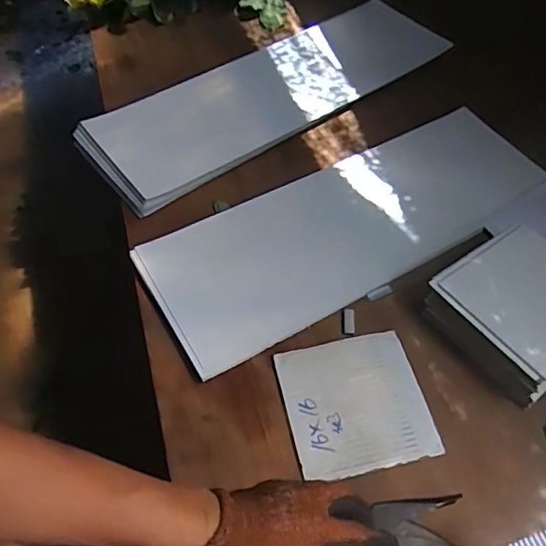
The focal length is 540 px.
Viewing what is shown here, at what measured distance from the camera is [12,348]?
177.6cm

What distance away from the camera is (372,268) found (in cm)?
72.7

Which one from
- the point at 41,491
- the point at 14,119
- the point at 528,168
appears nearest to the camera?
the point at 41,491

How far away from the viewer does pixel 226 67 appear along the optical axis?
946 millimetres

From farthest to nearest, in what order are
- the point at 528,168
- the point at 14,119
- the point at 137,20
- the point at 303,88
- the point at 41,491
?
the point at 14,119 → the point at 137,20 → the point at 303,88 → the point at 528,168 → the point at 41,491

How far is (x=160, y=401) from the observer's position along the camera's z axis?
614mm

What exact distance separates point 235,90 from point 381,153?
27.5cm

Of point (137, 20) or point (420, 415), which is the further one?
point (137, 20)

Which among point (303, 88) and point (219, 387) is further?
point (303, 88)

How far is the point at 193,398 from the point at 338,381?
0.555 feet

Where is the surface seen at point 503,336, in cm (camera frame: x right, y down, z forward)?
(25.8, 7.1, 60.3)

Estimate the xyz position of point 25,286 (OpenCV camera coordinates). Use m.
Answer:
(-0.824, 0.045, 1.792)

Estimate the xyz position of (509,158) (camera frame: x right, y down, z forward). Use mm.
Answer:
(363, -175, 825)

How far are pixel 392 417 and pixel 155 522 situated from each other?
11.94 inches

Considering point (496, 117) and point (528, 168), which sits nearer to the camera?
point (528, 168)

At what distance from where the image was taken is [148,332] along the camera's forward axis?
0.668 m

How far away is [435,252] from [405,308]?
0.384ft

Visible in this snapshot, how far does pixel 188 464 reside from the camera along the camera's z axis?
58.4 centimetres

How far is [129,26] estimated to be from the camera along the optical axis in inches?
44.07

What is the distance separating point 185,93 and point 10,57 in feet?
6.767

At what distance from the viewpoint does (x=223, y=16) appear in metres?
1.107

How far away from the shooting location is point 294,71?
963 mm

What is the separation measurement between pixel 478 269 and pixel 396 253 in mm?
121
